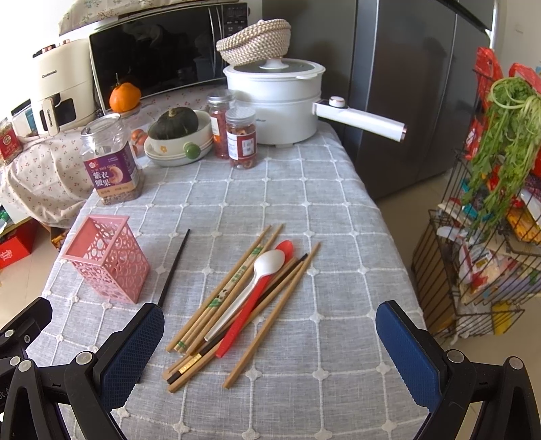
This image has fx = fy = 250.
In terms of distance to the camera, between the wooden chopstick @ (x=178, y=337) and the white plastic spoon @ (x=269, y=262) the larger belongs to the white plastic spoon.
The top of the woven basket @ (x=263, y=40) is 29.6 centimeters above the table.
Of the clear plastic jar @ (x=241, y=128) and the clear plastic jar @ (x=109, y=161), the clear plastic jar @ (x=109, y=161) is taller.
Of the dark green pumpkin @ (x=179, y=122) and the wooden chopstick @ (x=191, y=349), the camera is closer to the wooden chopstick.
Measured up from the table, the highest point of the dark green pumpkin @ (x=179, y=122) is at 12.1 centimeters.
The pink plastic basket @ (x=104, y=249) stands 9.8 centimeters high.
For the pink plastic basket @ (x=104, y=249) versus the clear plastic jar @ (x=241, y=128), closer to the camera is the pink plastic basket.
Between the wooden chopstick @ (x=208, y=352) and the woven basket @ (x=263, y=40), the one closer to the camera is the wooden chopstick.
